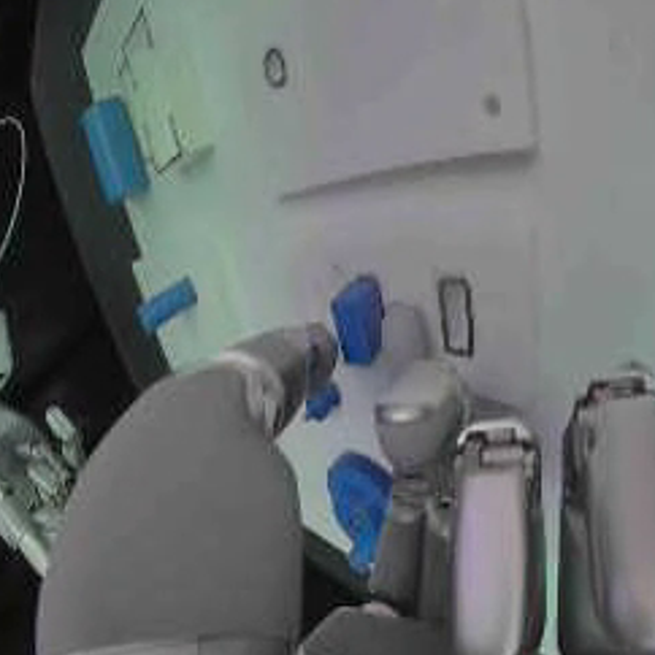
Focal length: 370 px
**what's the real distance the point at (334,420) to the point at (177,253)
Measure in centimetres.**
14.5 cm

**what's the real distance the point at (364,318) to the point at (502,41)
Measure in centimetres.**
8.6 cm

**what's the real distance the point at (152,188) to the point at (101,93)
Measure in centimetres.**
9.4 cm

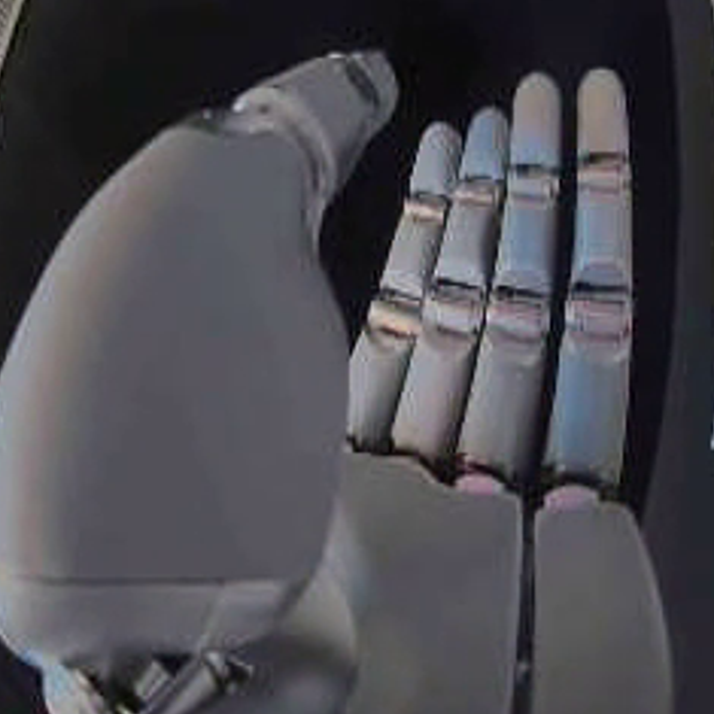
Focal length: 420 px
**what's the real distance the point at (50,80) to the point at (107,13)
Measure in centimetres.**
22.4 cm

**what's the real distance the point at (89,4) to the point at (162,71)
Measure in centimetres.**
38.7 cm

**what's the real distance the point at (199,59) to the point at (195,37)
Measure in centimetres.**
4.5 cm

